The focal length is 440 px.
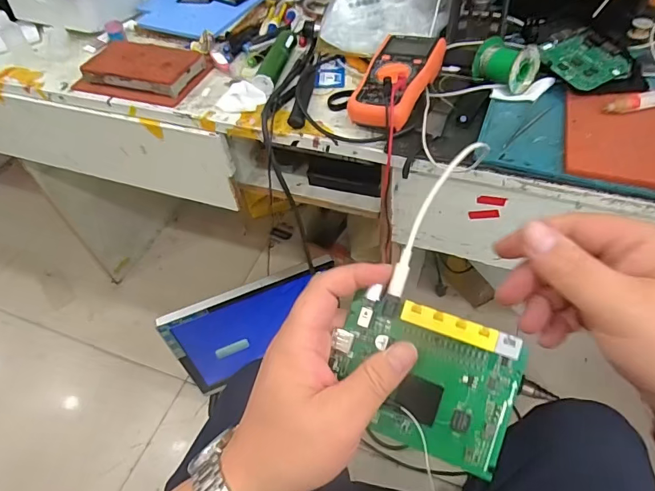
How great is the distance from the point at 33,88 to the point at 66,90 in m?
0.068

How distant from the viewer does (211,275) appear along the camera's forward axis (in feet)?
4.928

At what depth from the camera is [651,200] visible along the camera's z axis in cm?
49.0

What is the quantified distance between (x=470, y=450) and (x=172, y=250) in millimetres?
1407

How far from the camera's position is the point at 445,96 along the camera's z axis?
0.617 meters

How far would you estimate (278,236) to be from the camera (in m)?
1.541

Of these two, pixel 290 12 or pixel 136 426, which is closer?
pixel 290 12

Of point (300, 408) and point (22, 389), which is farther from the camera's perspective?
point (22, 389)

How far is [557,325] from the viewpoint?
28.4cm

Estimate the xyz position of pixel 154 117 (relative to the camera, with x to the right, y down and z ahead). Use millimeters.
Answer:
(-270, -199, 688)

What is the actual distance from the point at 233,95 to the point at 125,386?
1.077 meters

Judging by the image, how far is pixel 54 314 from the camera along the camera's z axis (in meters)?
1.375

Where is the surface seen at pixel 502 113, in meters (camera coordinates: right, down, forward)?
(0.234, -0.176, 0.589)

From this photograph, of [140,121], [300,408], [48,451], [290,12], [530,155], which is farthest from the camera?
[48,451]

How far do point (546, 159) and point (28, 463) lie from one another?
5.032 feet

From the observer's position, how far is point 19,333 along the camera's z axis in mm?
1353

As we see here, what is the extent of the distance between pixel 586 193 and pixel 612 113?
0.136m

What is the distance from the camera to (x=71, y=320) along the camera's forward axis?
4.545 ft

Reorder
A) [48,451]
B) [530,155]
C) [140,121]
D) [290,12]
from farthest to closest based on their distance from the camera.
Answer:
[48,451]
[290,12]
[140,121]
[530,155]

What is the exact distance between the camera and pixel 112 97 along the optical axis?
70.4 cm

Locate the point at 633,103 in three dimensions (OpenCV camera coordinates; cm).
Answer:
(39.0, -18.2, 56.3)

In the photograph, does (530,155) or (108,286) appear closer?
(530,155)

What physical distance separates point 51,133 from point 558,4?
92.5 cm
